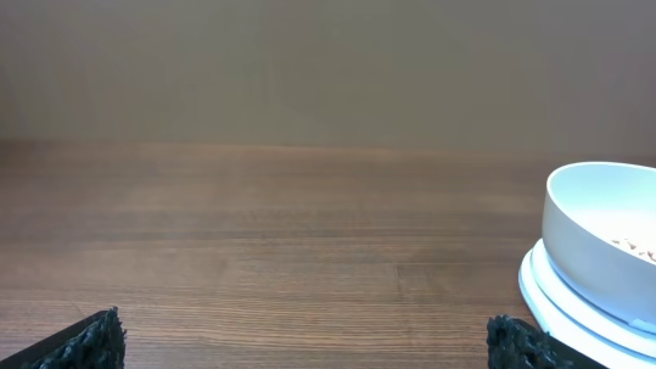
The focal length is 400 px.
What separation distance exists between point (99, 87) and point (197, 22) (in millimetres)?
179

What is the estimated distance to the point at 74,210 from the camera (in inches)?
16.98

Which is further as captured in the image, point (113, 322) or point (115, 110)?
point (115, 110)

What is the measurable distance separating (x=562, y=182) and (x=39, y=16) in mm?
651

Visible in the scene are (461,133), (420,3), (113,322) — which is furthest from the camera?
(461,133)

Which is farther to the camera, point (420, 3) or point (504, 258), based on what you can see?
point (420, 3)

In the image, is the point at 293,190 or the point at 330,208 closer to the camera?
the point at 330,208

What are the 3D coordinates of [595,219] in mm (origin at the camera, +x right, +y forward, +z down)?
(241, 358, 32)

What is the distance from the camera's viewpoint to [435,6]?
532mm

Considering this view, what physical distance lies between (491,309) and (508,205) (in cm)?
19.5

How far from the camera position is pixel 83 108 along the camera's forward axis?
22.82 inches

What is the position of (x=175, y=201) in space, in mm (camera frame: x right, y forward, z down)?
(-180, 460, 20)

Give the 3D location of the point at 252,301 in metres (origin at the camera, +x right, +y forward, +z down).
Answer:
(-0.063, 0.326, 0.098)

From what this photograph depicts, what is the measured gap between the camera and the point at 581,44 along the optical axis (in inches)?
22.06

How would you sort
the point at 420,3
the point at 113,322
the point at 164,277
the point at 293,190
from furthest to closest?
the point at 420,3 > the point at 293,190 > the point at 164,277 > the point at 113,322

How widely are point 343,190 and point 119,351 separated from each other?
41.5 cm

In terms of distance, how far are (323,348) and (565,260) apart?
7.36 inches

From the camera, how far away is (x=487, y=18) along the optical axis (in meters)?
0.54

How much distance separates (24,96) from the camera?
1.863 feet

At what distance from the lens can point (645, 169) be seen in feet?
1.15

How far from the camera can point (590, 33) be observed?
0.55 m

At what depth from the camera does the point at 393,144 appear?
623mm

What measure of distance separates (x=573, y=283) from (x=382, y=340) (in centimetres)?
14.5
